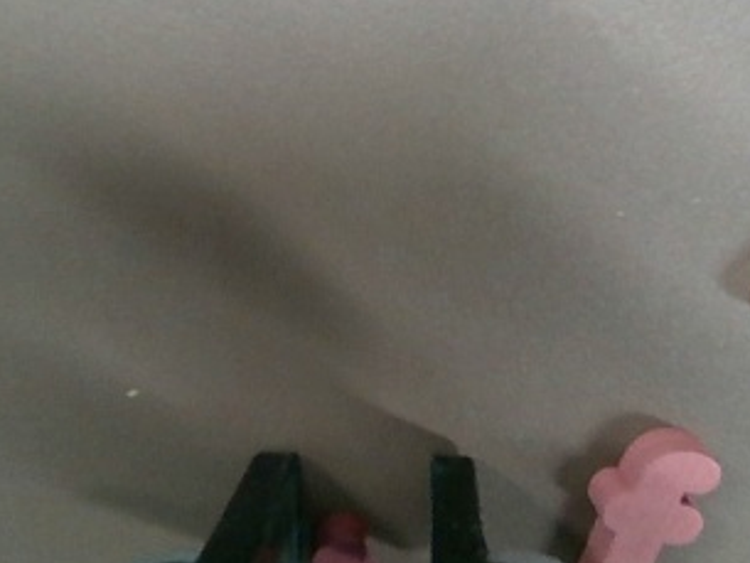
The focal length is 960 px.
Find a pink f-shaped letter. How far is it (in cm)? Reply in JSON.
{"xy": [643, 512], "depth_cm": 15.2}
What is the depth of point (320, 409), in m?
0.152
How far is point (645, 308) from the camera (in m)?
0.152
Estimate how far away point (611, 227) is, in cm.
14.8
